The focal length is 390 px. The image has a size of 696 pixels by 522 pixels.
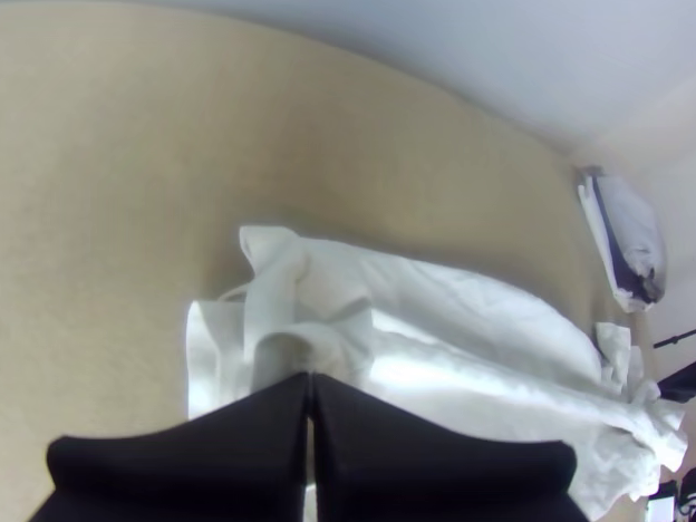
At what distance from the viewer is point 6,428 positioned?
0.081 m

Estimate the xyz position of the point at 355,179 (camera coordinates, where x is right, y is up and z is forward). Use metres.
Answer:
(0.005, 0.050, 0.229)

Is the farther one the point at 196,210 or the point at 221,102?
the point at 221,102

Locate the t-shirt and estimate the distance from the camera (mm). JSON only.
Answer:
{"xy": [460, 378], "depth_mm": 206}

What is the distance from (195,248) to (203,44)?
144mm

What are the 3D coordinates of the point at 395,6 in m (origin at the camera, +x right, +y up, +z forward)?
(0.075, 0.358, 0.453)

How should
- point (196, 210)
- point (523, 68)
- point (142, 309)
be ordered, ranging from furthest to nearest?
1. point (523, 68)
2. point (196, 210)
3. point (142, 309)

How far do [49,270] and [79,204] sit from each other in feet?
0.102

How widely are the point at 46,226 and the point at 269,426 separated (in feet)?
0.408

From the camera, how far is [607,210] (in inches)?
20.78

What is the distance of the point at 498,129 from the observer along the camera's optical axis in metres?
0.432

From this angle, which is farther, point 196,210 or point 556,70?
point 556,70

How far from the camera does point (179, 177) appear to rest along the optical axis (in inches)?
6.29

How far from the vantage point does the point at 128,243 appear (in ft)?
0.443

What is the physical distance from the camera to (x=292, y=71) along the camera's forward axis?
9.43 inches

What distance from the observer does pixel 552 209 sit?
44.5cm

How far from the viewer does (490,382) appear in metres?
0.219

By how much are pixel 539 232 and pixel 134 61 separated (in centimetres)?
39.4
